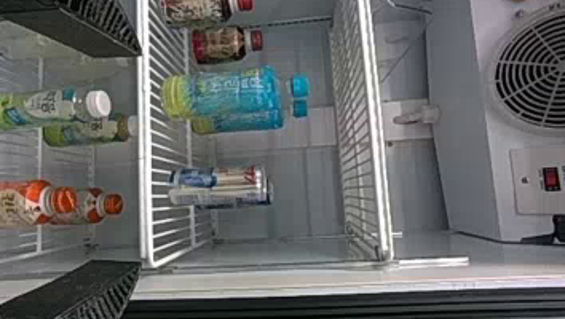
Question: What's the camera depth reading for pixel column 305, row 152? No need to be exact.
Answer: 752 millimeters

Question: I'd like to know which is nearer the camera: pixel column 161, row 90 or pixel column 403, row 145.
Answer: pixel column 161, row 90

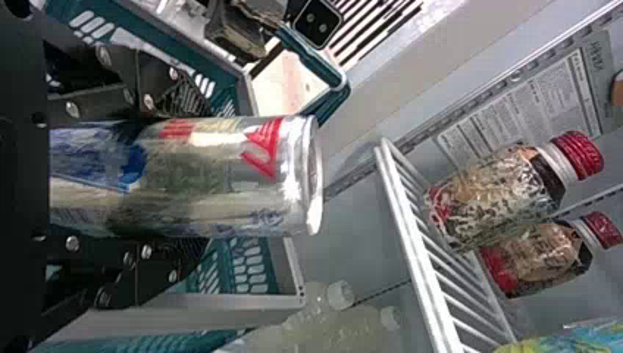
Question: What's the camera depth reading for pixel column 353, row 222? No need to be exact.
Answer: 417 millimeters

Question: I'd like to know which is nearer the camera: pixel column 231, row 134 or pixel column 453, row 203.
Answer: pixel column 231, row 134

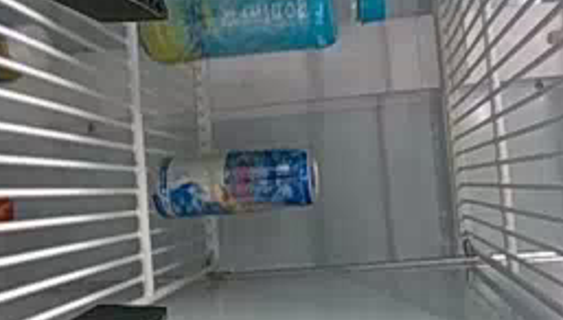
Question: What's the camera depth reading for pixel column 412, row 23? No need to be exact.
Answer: 520 millimeters

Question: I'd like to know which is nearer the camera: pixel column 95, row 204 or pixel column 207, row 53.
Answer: pixel column 207, row 53

